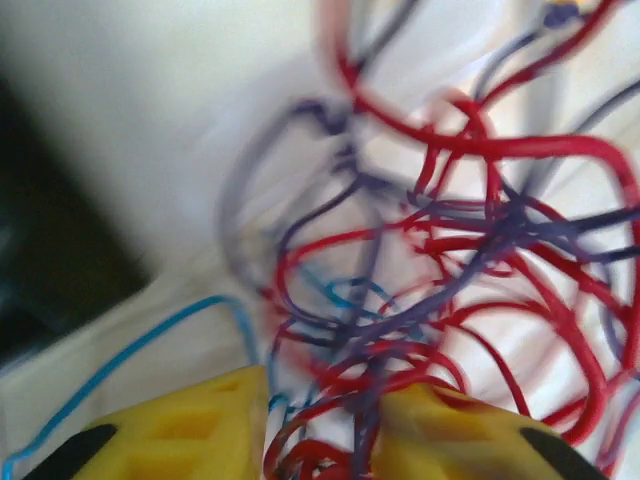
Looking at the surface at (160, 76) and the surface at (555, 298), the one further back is the surface at (555, 298).
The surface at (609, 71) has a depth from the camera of 0.179 m.
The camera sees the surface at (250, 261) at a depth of 0.109 m.
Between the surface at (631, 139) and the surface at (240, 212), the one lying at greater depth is the surface at (631, 139).
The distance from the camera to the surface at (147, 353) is 0.097 m.
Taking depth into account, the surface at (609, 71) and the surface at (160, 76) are 0.197 m apart.
